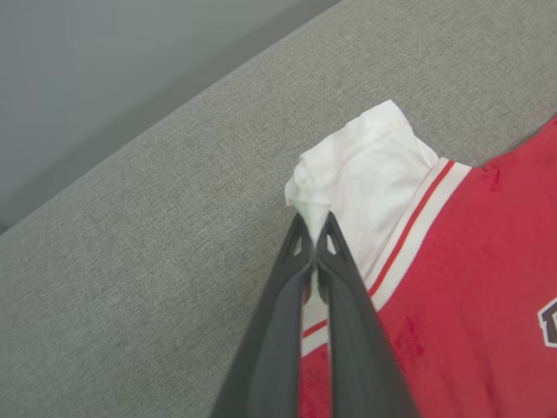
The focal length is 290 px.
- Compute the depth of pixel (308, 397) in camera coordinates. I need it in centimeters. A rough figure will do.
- Approximately 15 cm.
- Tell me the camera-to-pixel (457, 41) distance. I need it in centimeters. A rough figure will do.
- The camera is 20 cm from pixel (457, 41).
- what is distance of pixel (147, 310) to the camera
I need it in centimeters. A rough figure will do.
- Looks like 18 cm.
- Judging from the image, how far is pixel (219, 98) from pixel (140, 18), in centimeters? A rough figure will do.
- roughly 19 cm
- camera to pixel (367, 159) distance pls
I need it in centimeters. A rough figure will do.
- Roughly 15 cm from the viewpoint.
